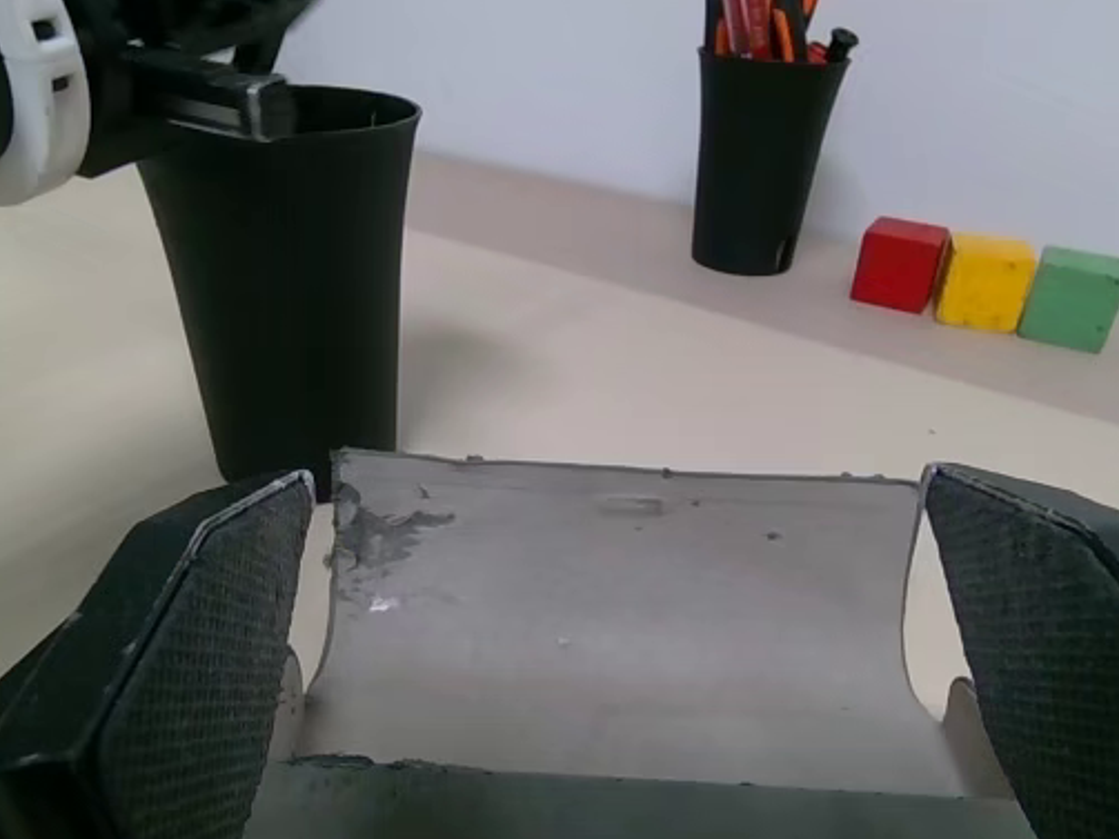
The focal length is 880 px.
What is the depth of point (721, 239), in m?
0.497
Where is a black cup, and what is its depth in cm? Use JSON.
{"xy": [281, 232], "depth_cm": 21.5}
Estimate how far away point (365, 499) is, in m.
0.203
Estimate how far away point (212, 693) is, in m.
0.073
